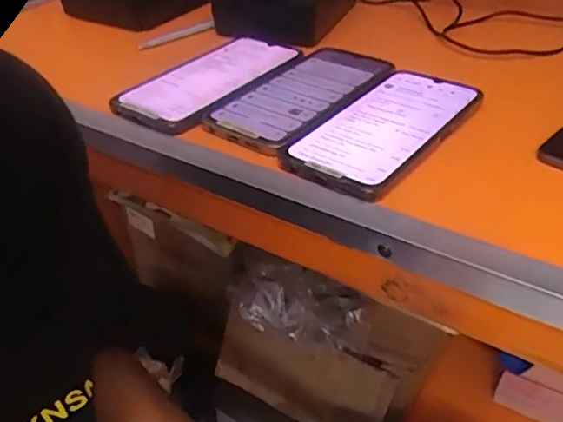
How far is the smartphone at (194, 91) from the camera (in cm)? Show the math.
Edge pixels: (132, 121), (290, 48)
Physical span parallel to the image plane ≈ 15.0 cm
Apparent span = √((290 - 132)² + (121 - 48)²) = 174 px
Focal length ≈ 550 px
Depth = focal length · physical span / apparent span = 550 · 15.0 / 174 = 47.4 cm
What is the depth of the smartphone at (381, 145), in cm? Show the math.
Edge pixels: (280, 161), (481, 93)
Physical span parallel to the image plane ≈ 15.4 cm
Apparent span = √((481 - 280)² + (161 - 93)²) = 212 px
Depth = focal length · physical span / apparent span = 550 · 15.4 / 212 = 40.0 cm
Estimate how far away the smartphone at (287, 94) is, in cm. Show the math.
Edge pixels: (203, 123), (393, 67)
Physical span parallel to the image plane ≈ 16.1 cm
Apparent span = √((393 - 203)² + (123 - 67)²) = 198 px
Depth = focal length · physical span / apparent span = 550 · 16.1 / 198 = 44.7 cm
